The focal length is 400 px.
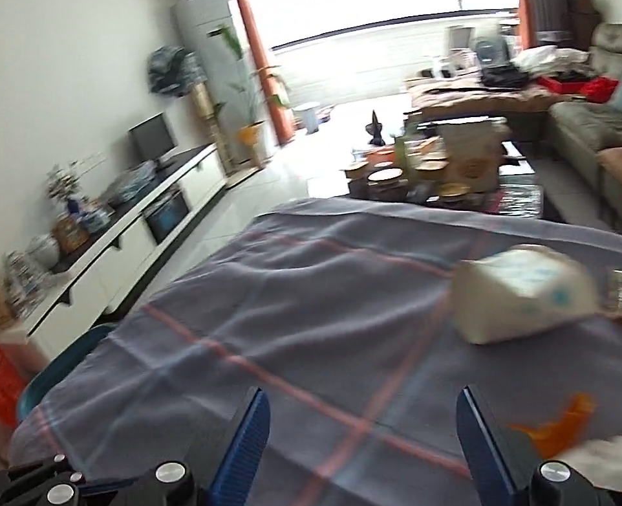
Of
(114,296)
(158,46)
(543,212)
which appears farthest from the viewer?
(158,46)

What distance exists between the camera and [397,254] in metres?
0.316

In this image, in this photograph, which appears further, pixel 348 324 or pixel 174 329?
pixel 174 329

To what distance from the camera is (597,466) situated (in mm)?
120

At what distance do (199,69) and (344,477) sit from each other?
3156 millimetres

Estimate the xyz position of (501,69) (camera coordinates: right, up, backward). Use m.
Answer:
(1.239, 1.289, -2.275)

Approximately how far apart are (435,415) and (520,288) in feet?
0.283

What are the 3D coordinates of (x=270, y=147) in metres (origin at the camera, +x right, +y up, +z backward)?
(-0.360, 0.911, -3.341)

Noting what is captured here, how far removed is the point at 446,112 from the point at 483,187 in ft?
3.549

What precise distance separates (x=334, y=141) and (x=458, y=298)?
125.46 inches

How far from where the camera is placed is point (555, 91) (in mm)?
1834

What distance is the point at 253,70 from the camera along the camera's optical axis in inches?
124.19

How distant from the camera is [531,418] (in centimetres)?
16.8

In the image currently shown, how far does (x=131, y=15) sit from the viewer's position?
237.8 centimetres

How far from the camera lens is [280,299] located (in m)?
0.312

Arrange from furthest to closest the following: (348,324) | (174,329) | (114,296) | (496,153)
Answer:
(114,296), (496,153), (174,329), (348,324)

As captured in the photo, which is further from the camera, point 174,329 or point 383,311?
point 174,329

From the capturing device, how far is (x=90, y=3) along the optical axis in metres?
1.977

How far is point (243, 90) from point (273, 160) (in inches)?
25.79

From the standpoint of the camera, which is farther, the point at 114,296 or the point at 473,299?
the point at 114,296

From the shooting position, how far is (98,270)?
1692mm

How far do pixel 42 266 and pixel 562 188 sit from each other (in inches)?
98.89

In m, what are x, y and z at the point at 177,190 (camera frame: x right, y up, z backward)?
(-0.821, 0.390, -2.325)
